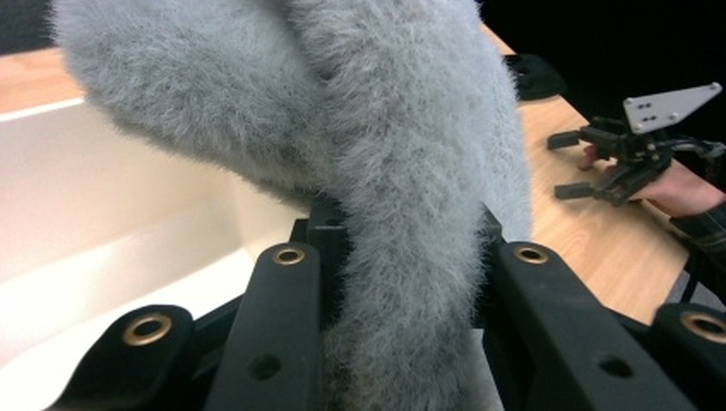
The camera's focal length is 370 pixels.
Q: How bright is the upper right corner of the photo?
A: Very dark, almost black
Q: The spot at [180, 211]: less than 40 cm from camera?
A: Yes
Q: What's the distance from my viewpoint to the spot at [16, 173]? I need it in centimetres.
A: 20.7 cm
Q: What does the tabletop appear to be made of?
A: Wood or wood-effect laminate
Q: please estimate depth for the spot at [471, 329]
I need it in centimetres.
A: 8.0 cm
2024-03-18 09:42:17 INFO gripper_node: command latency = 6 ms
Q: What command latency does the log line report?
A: The log line reports a command latency of 6 ms.
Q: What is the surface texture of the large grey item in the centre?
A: Soft and fuzzy
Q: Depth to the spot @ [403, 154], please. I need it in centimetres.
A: 8.0 cm
